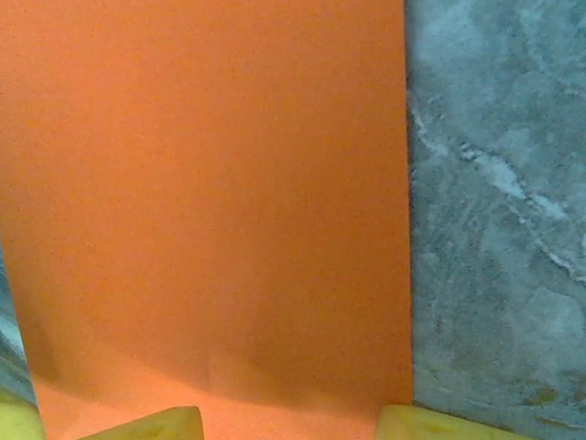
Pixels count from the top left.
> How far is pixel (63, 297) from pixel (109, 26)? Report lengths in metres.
Around 0.065m.
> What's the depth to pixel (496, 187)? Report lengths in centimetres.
Around 7.2cm.
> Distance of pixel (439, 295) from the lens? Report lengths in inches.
Around 3.1in.
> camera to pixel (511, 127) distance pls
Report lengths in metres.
Around 0.069m.
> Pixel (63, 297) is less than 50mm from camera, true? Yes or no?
No.
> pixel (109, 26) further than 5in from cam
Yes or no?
No.
